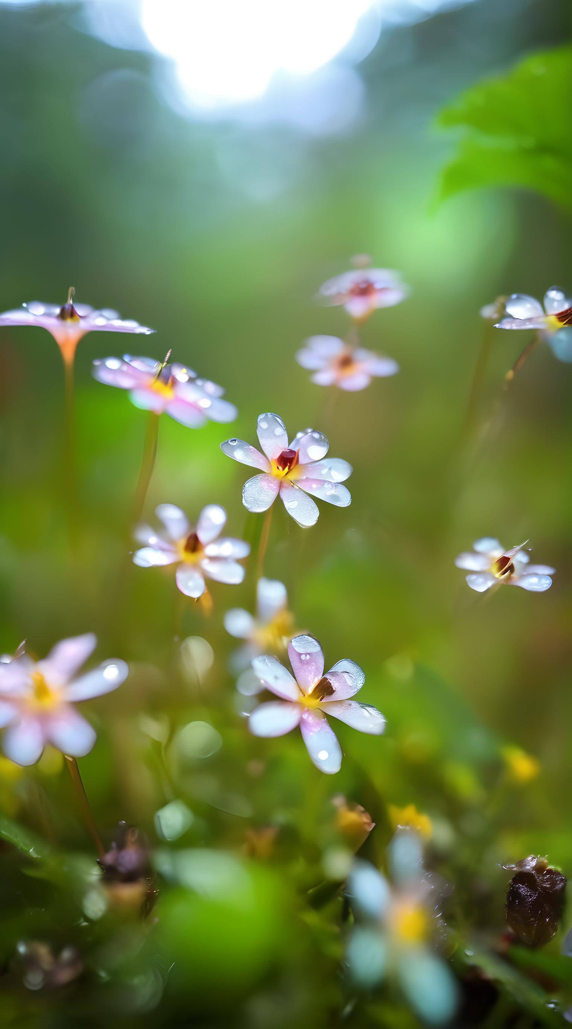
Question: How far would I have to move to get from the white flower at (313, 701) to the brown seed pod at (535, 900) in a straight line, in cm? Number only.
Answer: 3.3

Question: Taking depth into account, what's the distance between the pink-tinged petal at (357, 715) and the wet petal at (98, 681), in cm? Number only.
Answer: 2.5

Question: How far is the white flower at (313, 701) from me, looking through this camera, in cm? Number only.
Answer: 7.4

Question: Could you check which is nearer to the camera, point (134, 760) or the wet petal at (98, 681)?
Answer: wet petal at (98, 681)

